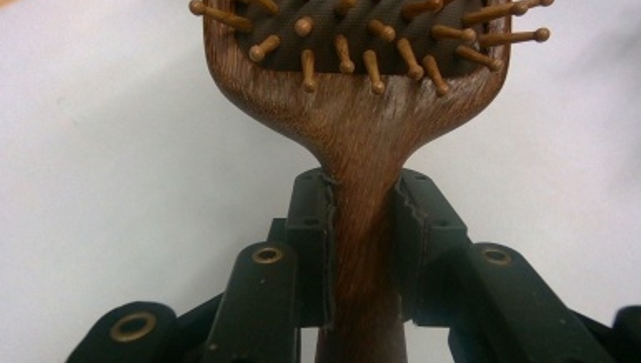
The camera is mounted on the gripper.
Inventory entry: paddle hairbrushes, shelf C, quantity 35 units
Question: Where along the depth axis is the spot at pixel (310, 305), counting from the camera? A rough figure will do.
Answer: That's 0.08 metres.

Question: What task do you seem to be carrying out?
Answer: Gripping a hairbrush by its handle

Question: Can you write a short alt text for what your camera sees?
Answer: A wooden paddle hairbrush held between two dark gripper fingers against a pale background.

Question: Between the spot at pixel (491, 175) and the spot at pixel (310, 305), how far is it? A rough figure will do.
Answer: They're about 0.17 metres apart.

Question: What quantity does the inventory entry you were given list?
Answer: 35 units

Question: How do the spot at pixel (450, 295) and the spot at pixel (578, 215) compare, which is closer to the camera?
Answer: The spot at pixel (450, 295) is the nearer one.

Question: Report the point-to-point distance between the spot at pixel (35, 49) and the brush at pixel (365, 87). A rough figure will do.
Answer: Estimated: 0.27 metres.

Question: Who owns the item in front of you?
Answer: I can't tell from the photo

